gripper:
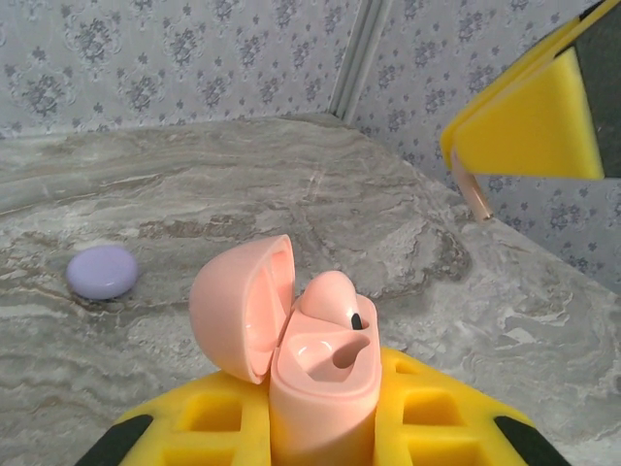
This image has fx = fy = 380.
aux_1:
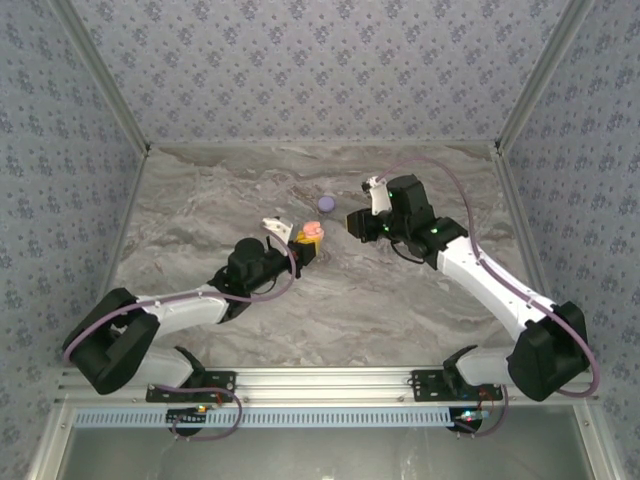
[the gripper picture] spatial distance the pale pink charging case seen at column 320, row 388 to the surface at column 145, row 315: 271 millimeters
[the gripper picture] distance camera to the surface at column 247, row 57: 598 millimeters
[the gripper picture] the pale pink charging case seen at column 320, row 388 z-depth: 58 millimeters
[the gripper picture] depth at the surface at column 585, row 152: 91 millimeters
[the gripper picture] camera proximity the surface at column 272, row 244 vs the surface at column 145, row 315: the surface at column 272, row 244
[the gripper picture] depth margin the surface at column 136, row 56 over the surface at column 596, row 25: 392 millimeters
